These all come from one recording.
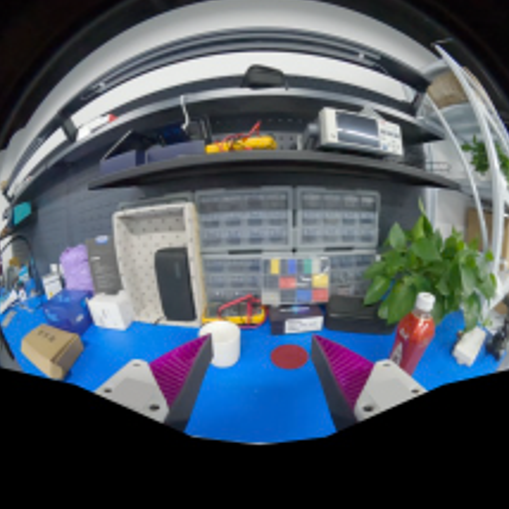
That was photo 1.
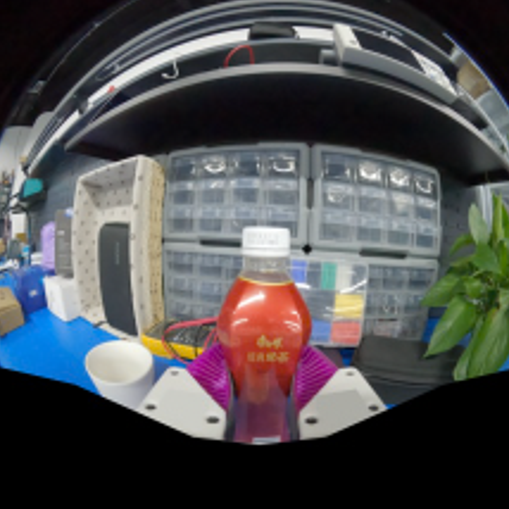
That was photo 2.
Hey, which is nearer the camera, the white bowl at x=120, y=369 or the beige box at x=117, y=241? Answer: The closer one is the white bowl.
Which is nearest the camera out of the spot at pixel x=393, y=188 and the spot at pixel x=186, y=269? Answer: The spot at pixel x=393, y=188 is in front.
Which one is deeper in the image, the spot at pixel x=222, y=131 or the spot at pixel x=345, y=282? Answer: The spot at pixel x=222, y=131 is the more distant one.
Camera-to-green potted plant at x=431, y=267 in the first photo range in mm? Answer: It's roughly 355mm from the lens.
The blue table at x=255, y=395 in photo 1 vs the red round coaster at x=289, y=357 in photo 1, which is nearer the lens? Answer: That's the blue table.
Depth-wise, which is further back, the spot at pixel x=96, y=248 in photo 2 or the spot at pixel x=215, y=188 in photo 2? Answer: Looks like the spot at pixel x=96, y=248 in photo 2.
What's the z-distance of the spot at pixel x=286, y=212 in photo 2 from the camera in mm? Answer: Roughly 342mm.
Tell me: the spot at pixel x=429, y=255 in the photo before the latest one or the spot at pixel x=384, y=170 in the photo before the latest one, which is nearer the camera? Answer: The spot at pixel x=429, y=255 in the photo before the latest one, it seems.
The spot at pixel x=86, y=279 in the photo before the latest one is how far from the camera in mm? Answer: 625mm from the camera.
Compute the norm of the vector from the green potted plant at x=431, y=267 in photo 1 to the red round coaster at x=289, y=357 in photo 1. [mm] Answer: Just about 408mm.
